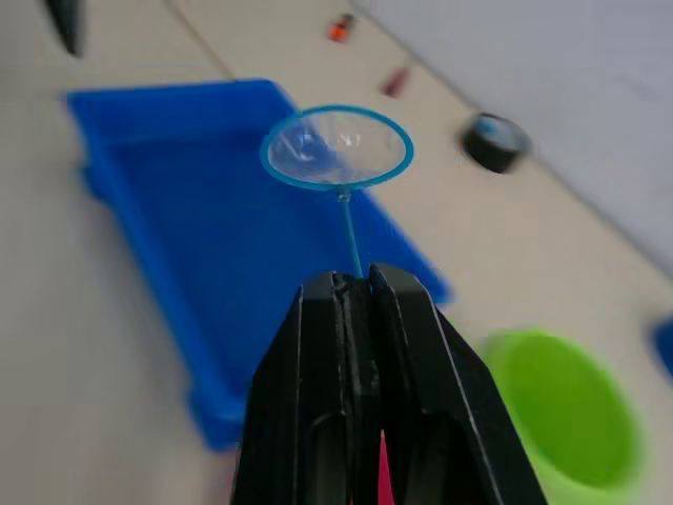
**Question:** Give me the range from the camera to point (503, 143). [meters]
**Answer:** About 0.558 m

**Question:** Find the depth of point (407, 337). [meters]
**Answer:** About 0.064 m

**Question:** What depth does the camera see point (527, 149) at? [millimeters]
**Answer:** About 588 mm

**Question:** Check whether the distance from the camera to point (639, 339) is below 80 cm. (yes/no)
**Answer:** Yes

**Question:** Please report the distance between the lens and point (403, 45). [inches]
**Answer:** About 28.5 in

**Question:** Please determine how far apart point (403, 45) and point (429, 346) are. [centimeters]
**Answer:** About 76.5 cm

